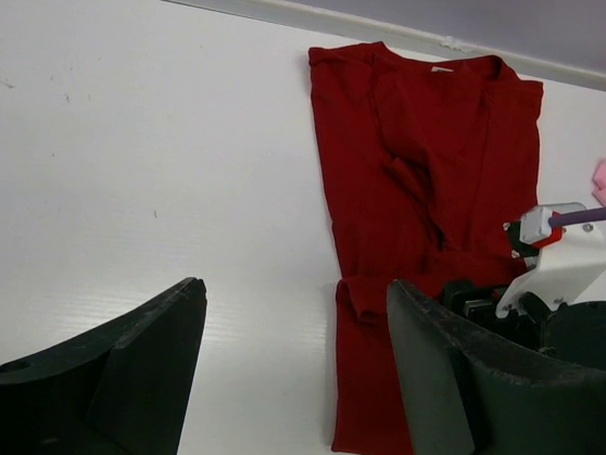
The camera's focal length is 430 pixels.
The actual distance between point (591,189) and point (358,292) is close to 13.2 inches.
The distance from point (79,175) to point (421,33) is 16.8 inches.
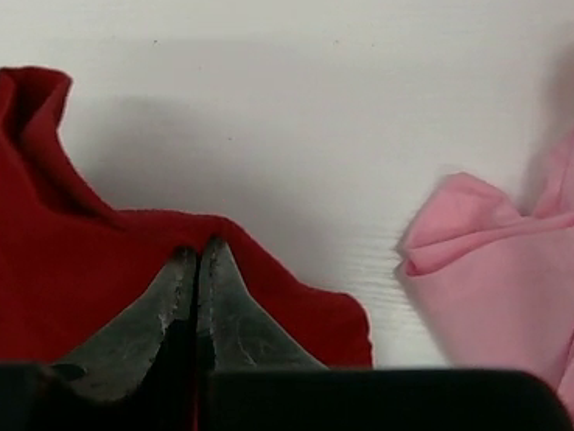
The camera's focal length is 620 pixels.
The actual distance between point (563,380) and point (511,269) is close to 1.9 inches.
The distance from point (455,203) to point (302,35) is 4.5 inches.
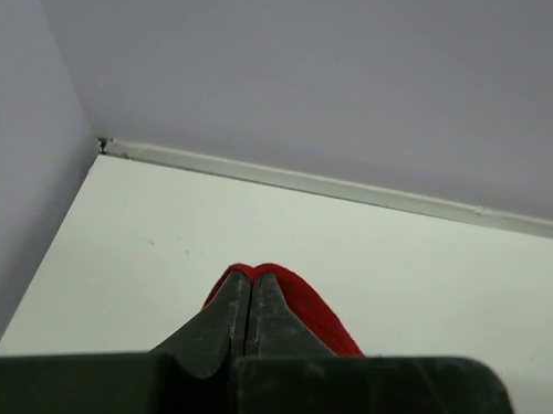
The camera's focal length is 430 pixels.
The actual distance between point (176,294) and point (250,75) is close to 11.5 inches.
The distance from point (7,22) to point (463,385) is 22.8 inches.
